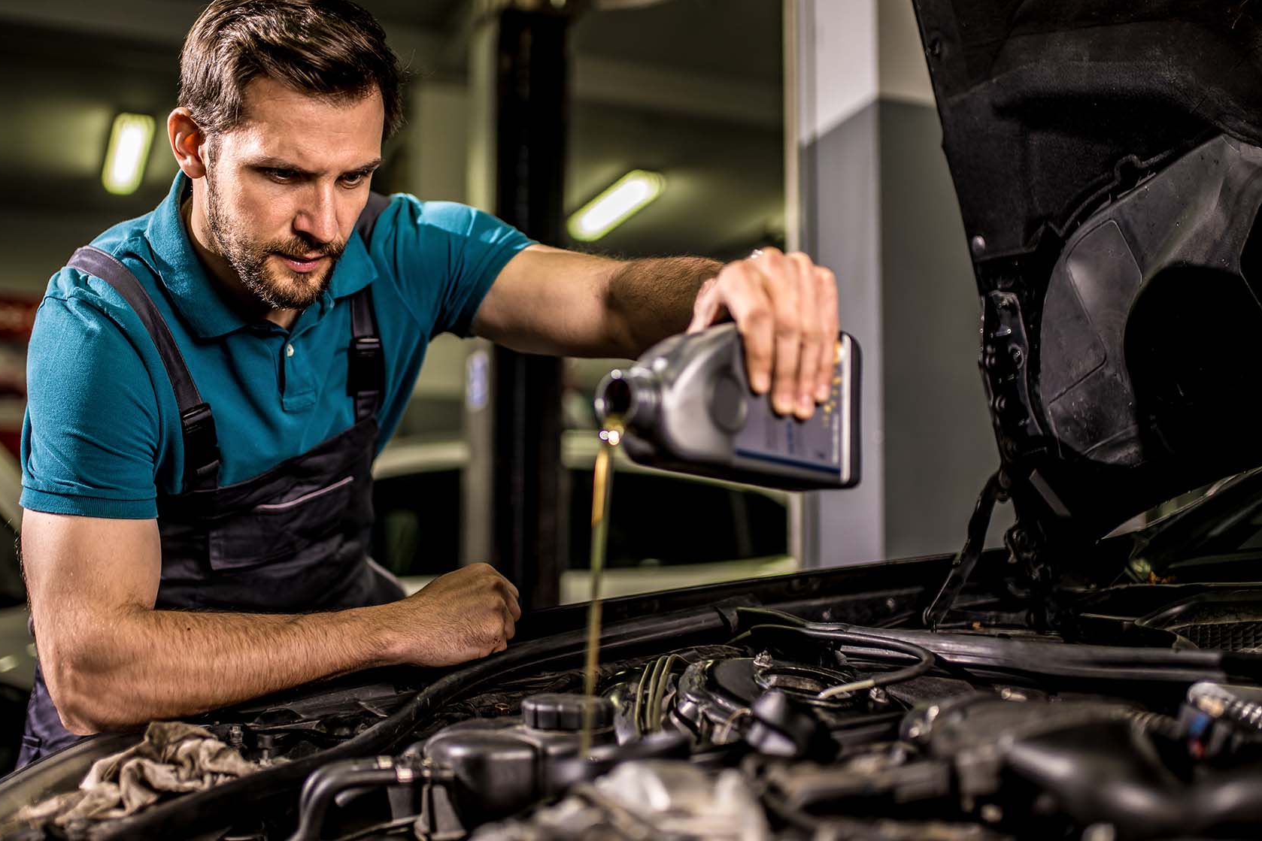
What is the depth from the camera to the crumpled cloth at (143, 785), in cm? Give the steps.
Edges: (0, 840), (227, 743)
Physical size across the view ≈ 24.5 cm
Apparent size = √((227 - 0)² + (840 - 743)²) = 247 px
Focal length ≈ 1030 px
Distance = focal length · physical size / apparent size = 1030 · 24.5 / 247 = 102.2 cm
